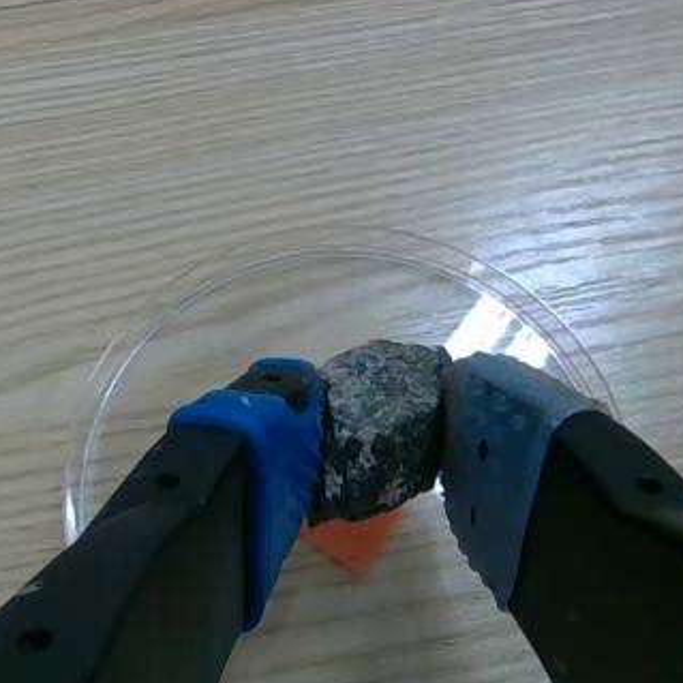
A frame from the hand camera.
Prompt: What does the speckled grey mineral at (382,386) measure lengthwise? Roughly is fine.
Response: About 3 cm, I think.

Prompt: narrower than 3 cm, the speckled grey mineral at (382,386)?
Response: yes

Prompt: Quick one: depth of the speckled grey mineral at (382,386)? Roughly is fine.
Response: Around 13 cm.

